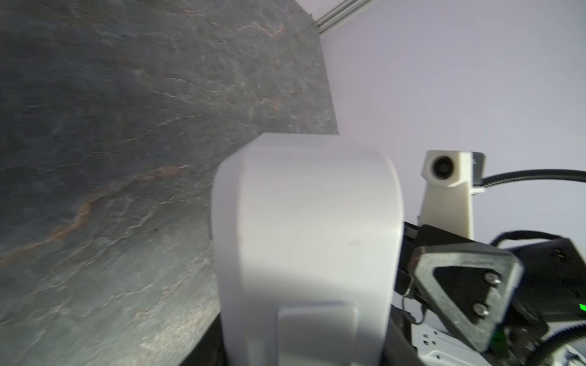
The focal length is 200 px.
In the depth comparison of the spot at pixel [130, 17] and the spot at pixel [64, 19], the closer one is the spot at pixel [64, 19].
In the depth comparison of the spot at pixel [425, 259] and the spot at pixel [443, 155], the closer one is the spot at pixel [425, 259].
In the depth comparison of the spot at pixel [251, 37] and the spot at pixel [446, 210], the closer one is the spot at pixel [446, 210].
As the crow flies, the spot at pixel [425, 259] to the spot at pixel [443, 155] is 11cm.
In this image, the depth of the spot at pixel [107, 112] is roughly 19cm.
